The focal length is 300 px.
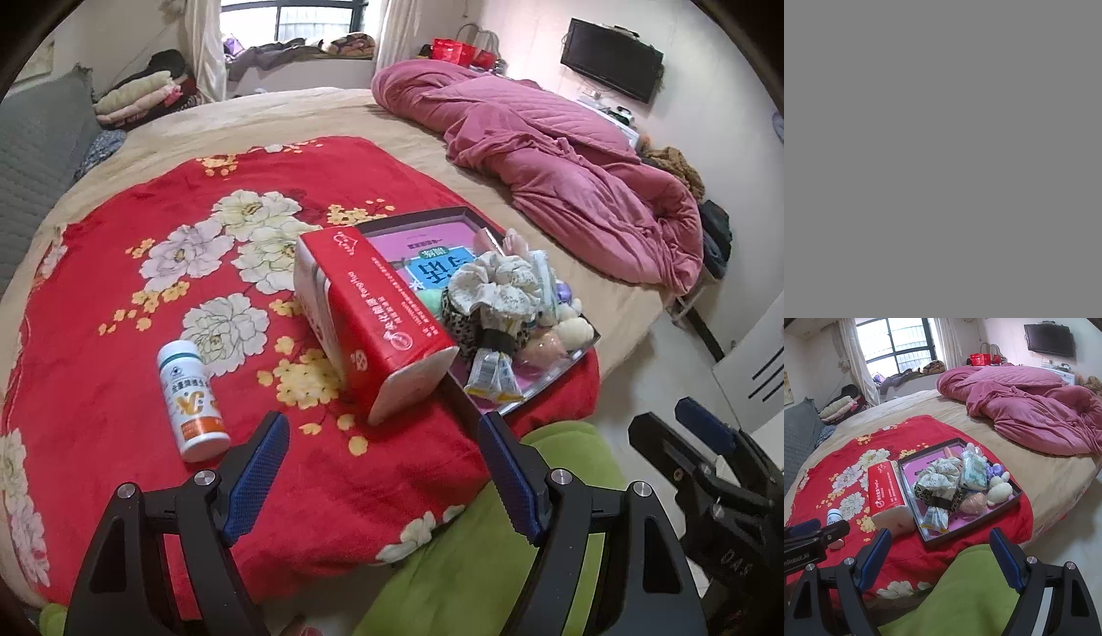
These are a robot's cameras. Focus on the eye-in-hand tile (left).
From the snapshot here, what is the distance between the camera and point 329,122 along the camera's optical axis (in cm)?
81.4

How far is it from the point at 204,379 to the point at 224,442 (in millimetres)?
62

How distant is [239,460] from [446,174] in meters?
0.720

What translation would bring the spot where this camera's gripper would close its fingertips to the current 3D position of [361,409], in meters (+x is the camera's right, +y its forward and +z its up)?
(-0.021, 0.125, -0.029)

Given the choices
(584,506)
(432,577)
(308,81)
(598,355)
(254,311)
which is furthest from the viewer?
(308,81)

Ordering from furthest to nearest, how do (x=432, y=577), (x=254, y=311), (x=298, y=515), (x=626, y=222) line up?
1. (x=626, y=222)
2. (x=254, y=311)
3. (x=432, y=577)
4. (x=298, y=515)

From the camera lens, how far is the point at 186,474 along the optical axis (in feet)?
0.661

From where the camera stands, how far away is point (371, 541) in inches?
7.90

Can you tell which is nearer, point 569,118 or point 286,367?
point 286,367

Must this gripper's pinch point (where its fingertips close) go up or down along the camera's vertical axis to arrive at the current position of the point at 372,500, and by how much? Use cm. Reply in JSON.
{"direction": "down", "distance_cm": 9.8}

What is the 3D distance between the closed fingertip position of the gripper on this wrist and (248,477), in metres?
0.067

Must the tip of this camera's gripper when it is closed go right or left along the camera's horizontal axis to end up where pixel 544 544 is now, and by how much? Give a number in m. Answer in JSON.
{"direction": "right", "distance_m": 0.041}

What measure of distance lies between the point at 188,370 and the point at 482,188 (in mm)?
667

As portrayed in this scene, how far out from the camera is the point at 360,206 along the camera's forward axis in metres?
0.478

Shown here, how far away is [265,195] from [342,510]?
1.641 feet

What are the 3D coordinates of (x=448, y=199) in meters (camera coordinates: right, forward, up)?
(0.117, 0.524, 0.258)

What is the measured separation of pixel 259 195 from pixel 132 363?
0.358 metres

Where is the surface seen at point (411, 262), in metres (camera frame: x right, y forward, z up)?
(0.033, 0.398, 0.097)

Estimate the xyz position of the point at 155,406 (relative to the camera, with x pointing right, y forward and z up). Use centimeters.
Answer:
(-23.1, 23.1, -7.1)

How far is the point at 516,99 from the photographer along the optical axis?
67.5cm

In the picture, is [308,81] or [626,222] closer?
[626,222]

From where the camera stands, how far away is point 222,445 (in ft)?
0.708

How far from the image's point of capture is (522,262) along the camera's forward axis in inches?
10.76

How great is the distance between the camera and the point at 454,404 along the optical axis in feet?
0.909

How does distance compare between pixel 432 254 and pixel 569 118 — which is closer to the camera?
pixel 432 254

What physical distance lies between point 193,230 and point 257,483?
463 millimetres

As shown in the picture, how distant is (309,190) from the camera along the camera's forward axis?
0.492 metres
